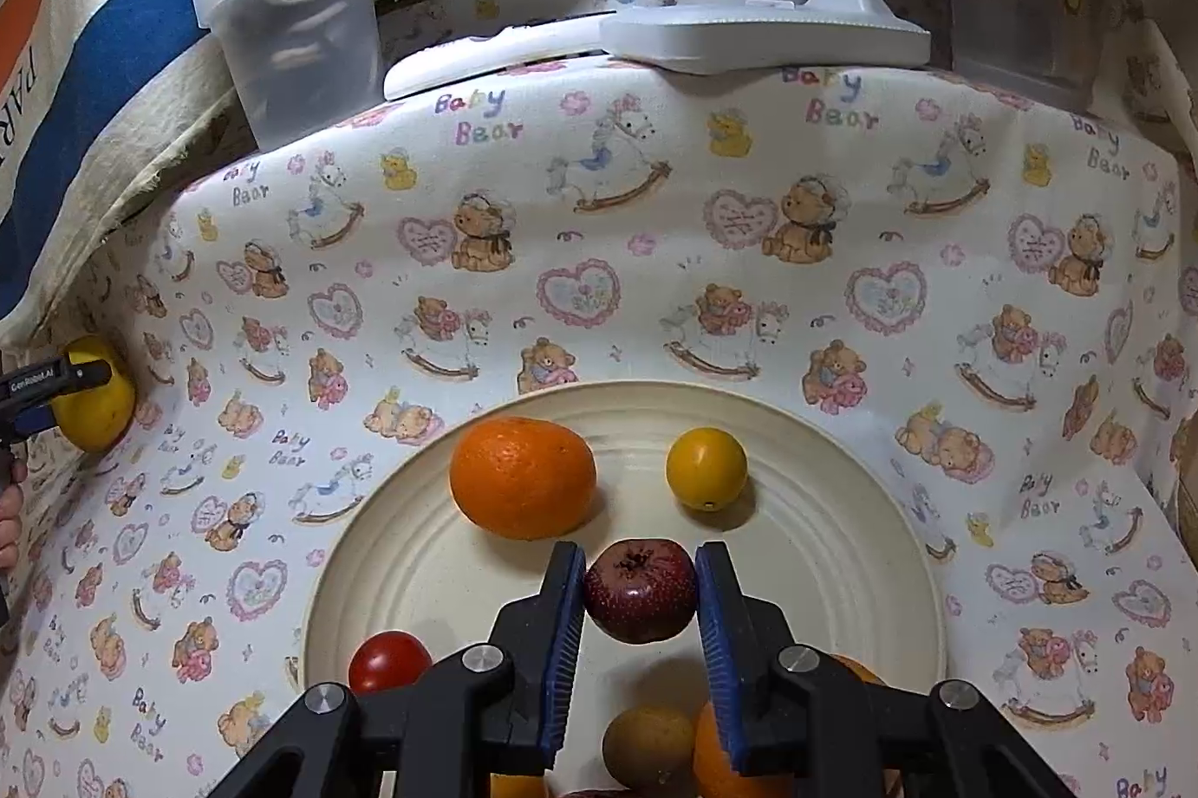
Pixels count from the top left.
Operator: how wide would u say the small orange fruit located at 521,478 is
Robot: About 4.9 cm
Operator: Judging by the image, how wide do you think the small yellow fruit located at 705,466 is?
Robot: About 2.8 cm
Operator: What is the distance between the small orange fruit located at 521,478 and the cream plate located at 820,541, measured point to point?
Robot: About 10.0 cm
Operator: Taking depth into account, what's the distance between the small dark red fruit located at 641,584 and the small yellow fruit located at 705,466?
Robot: About 7.4 cm
